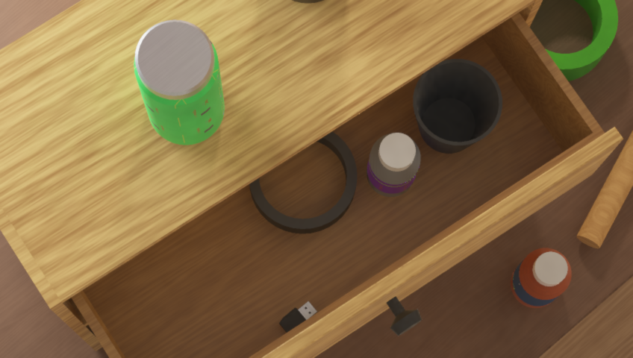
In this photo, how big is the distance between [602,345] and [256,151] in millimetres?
1082

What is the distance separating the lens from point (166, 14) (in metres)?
1.31

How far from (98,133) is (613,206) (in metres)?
0.55

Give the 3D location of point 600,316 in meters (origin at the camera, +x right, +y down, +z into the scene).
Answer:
(0.391, 0.190, 2.252)

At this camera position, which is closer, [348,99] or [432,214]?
[348,99]

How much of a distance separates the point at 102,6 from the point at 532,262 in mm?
471

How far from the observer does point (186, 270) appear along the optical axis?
1415 mm

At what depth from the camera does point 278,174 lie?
4.706ft

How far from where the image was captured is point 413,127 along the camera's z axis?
1446 millimetres

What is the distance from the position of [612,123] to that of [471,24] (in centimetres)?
35.6

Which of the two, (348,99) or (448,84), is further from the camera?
(448,84)

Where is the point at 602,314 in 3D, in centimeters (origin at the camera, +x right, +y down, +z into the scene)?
(39.4, 18.7, 225.2)

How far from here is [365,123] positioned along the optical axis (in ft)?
4.74

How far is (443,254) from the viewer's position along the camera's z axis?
1.28 meters

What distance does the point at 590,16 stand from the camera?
1.64m

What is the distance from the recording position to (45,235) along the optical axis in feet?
4.17

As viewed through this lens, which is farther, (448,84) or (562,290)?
(562,290)
